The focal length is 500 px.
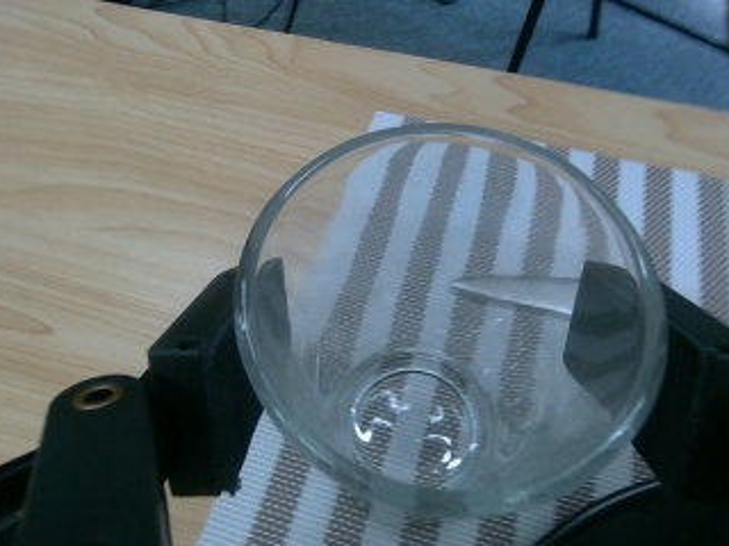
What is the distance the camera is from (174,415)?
0.237 ft

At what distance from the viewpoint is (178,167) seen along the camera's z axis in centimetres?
23.1

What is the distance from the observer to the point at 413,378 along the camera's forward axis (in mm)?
166

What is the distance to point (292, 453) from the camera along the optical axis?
0.546ft

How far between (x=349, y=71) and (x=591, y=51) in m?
1.15

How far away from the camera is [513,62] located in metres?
1.08

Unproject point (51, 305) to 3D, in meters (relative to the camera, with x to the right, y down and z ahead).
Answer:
(-0.124, 0.013, 0.199)

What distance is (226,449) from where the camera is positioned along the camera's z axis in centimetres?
7.7

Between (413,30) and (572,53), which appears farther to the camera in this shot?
(413,30)

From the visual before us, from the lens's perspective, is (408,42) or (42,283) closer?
(42,283)

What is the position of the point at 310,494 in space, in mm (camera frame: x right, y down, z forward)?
(-17, 72, 160)

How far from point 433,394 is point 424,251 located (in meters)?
0.07

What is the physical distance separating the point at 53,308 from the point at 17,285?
0.069ft

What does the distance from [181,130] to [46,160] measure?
0.06 meters

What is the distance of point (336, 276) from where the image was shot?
11.3cm

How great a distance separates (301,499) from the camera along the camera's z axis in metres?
0.16

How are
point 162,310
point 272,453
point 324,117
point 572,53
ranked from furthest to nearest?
1. point 572,53
2. point 324,117
3. point 162,310
4. point 272,453

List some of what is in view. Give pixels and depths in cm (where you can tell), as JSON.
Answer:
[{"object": "clear drinking glass", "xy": [433, 283]}, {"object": "knife", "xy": [518, 294], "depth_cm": 11.2}, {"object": "striped placemat", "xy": [718, 228], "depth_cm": 20.2}]
